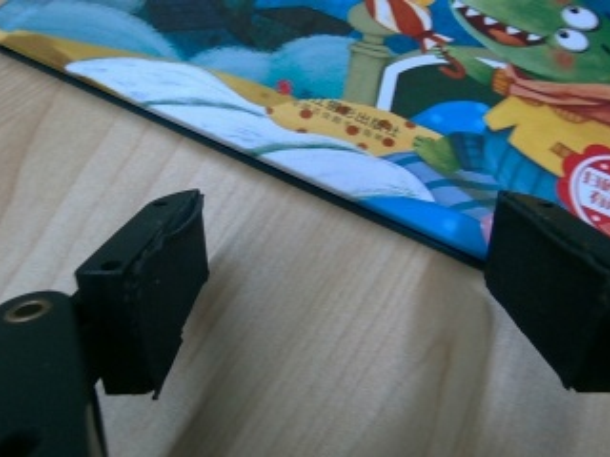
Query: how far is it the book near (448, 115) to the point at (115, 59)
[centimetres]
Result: 10 centimetres
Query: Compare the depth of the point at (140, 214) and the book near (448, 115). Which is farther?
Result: The book near (448, 115)
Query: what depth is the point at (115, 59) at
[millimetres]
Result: 131 millimetres
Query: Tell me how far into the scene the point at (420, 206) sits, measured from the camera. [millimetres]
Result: 111 millimetres
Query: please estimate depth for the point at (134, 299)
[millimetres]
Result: 66 millimetres
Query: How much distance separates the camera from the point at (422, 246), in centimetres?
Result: 11 centimetres
